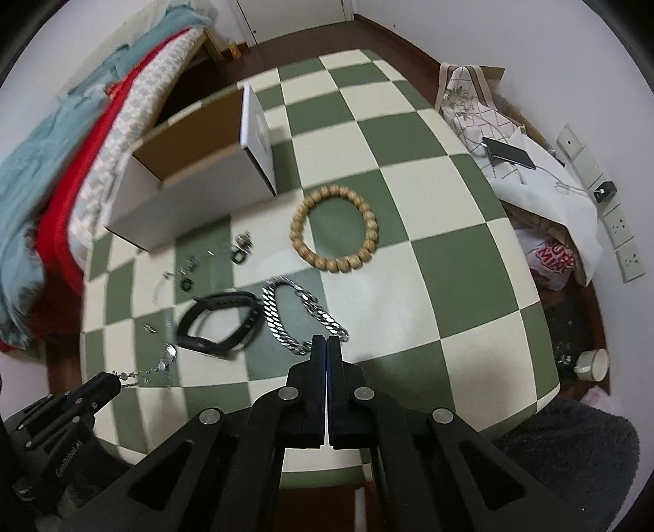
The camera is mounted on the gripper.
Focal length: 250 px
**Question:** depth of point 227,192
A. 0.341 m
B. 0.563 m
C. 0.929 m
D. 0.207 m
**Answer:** D. 0.207 m

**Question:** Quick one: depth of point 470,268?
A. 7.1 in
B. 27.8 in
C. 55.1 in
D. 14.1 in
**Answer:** A. 7.1 in

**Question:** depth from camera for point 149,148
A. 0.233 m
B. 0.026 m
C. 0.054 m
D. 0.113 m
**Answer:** A. 0.233 m

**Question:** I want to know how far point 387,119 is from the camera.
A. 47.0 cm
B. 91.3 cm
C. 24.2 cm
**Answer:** C. 24.2 cm

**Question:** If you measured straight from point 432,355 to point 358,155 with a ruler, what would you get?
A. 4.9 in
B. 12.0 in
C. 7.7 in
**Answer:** C. 7.7 in

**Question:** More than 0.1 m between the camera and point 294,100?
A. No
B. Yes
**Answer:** B. Yes

